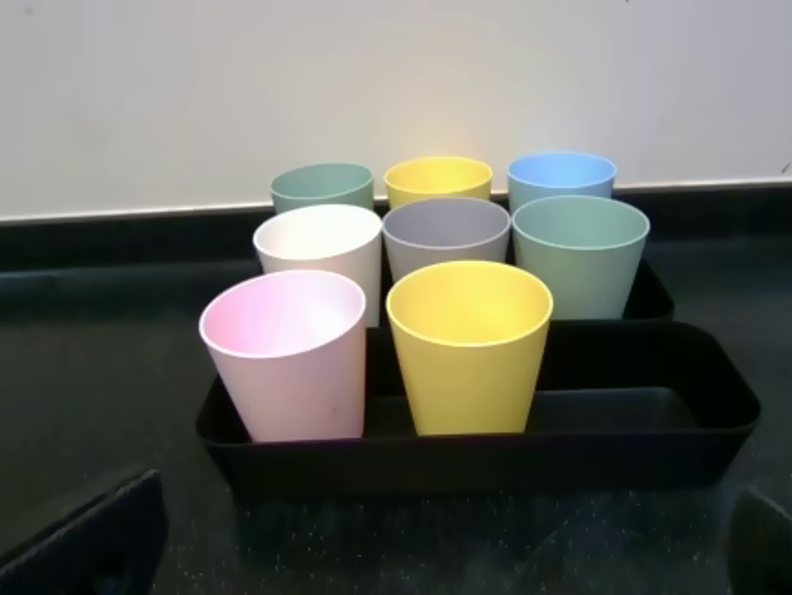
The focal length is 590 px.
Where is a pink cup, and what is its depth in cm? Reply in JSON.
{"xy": [283, 325], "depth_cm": 29.0}
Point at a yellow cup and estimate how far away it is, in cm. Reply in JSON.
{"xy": [469, 309], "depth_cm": 30.5}
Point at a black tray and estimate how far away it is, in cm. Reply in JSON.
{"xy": [643, 417], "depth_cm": 32.2}
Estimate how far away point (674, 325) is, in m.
0.314
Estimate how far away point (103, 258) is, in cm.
50.4
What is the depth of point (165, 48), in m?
0.427
